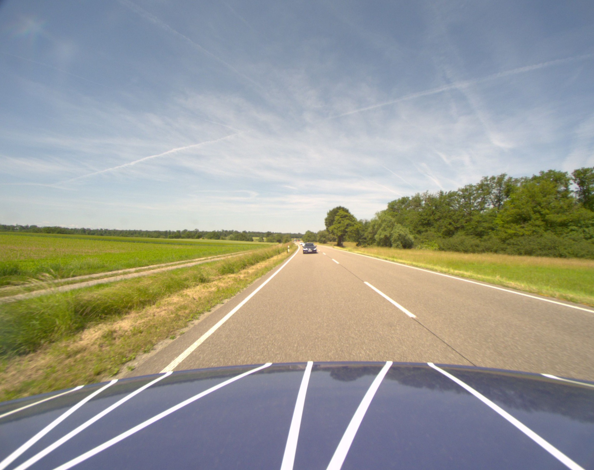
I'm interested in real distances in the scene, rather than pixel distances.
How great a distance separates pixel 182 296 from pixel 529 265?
31689mm

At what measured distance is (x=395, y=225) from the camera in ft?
238

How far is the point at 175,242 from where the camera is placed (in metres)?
65.0

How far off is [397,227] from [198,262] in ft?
206

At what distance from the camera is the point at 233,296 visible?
24.7 ft

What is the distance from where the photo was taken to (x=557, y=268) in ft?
69.8

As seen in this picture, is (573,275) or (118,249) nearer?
(573,275)

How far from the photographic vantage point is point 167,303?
23.4ft

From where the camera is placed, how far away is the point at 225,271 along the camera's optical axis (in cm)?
1260

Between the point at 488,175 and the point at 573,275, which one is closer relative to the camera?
the point at 573,275

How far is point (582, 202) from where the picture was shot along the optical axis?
51.0m

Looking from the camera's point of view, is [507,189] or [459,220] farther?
[459,220]

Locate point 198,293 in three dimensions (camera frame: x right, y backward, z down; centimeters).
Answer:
(-337, -822, 203)

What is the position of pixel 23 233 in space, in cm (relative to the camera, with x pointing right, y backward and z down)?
(-6615, -6117, -19)

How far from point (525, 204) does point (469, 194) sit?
20.2m

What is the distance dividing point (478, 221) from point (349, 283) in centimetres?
7058

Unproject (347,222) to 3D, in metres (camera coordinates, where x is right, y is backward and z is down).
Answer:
(15.45, -69.21, -3.60)

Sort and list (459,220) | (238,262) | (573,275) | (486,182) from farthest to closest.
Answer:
1. (459,220)
2. (486,182)
3. (573,275)
4. (238,262)

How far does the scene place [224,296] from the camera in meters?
7.56

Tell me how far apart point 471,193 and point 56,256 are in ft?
288

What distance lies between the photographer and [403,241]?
228ft

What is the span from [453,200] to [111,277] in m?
88.1

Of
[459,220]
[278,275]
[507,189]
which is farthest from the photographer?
[459,220]
